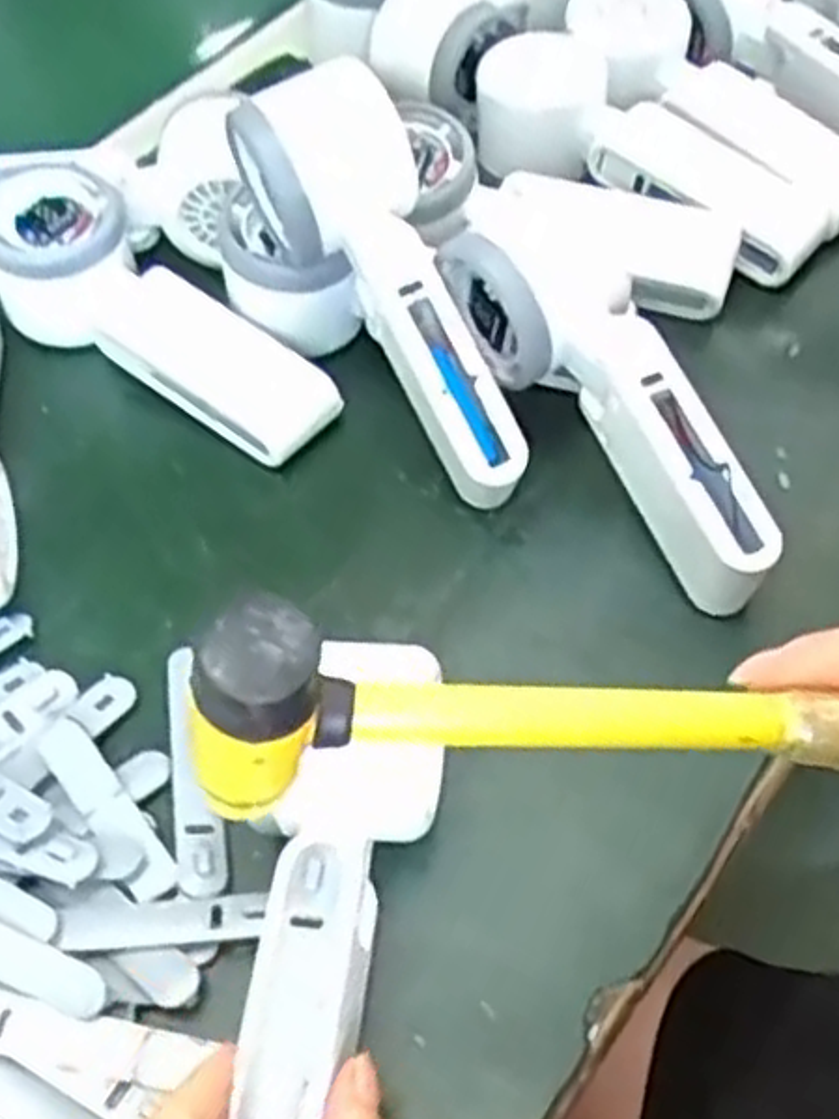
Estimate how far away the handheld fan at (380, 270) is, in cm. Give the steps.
Endpoints: (311, 69), (483, 510)
Real span ≈ 17.4 cm
Span in the image = sqrt((483 - 311)^2 + (510 - 69)^2) = 473 px
Focal length ≈ 1170 px
Distance = focal length * real span / span in the image = 1170 * 17.4 / 473 = 43.0 cm
